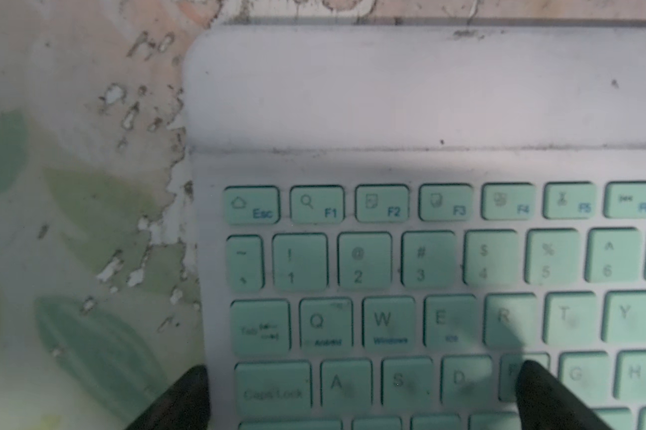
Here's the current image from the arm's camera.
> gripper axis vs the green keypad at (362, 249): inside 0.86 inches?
no
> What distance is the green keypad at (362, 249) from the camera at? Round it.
about 3 inches
